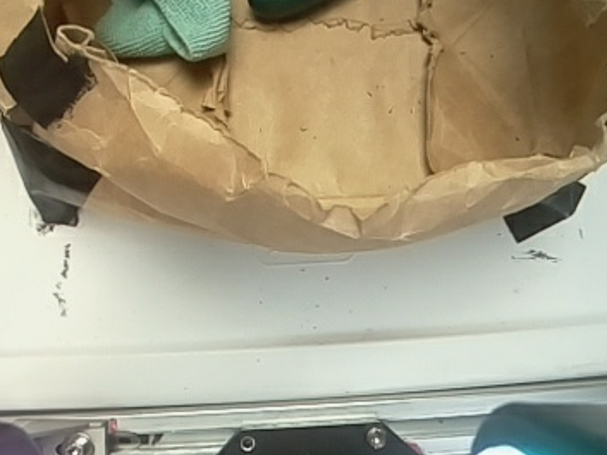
Input: What's the distance to the white board at [318, 303] from the camera position?
Output: about 28.2 centimeters
Input: Which of these two is further from the camera: pixel [257, 215], pixel [532, 354]?
Output: pixel [532, 354]
Input: what is distance between pixel [45, 402] and the white board at [318, 303]
Output: about 14.5 centimeters
Input: please estimate depth for pixel [190, 30]
Output: about 25.7 centimeters
Input: What's the z-distance of pixel [112, 318] from the camera?
Output: about 27.3 centimeters
Input: Where along the depth axis is pixel [14, 109], counting from the camera?
Output: about 17.3 centimeters
Input: the depth at pixel [114, 263]?
Output: about 27.6 centimeters
Input: How far into the scene is pixel [45, 402], counting from the camera?
Output: about 26.4 centimeters
